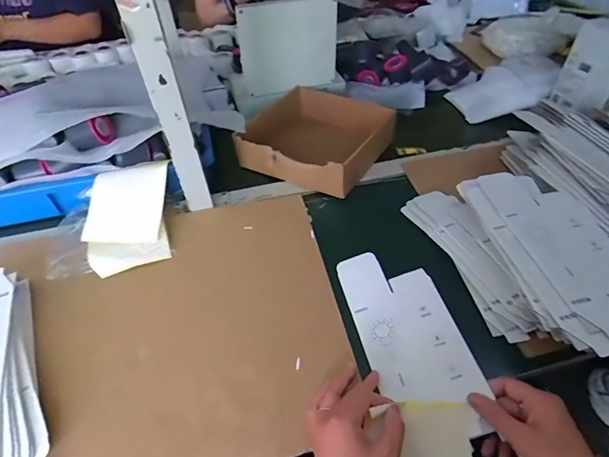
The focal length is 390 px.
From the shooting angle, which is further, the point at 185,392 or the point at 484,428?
the point at 185,392

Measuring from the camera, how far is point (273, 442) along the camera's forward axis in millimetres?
433

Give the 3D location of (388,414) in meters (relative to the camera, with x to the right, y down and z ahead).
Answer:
(0.088, 0.193, 0.402)

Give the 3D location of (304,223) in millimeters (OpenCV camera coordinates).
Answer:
(0, -9, 661)

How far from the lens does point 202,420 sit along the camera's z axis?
0.451 m

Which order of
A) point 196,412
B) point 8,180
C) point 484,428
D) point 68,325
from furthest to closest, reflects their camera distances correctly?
point 8,180 → point 68,325 → point 196,412 → point 484,428

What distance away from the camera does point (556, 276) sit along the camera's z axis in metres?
0.476

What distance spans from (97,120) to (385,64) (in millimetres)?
694

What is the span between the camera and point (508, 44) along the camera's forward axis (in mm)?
978

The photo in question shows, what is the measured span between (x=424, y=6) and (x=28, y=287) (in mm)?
1201

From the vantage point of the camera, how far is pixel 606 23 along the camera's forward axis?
687 mm

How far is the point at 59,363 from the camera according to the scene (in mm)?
495

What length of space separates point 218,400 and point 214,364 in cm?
4.5

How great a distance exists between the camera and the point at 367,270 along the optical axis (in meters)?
0.573

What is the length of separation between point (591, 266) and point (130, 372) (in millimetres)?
594

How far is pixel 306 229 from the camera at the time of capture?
650mm

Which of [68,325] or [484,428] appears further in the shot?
[68,325]

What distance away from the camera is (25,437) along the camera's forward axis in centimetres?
41.8

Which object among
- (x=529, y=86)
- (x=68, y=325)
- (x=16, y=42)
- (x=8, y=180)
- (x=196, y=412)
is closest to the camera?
(x=196, y=412)

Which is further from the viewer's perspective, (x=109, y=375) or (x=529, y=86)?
(x=529, y=86)

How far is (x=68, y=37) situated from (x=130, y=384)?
116.7 centimetres

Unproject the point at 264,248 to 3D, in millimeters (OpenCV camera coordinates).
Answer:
(-63, 31, 620)

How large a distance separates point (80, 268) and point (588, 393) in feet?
4.348
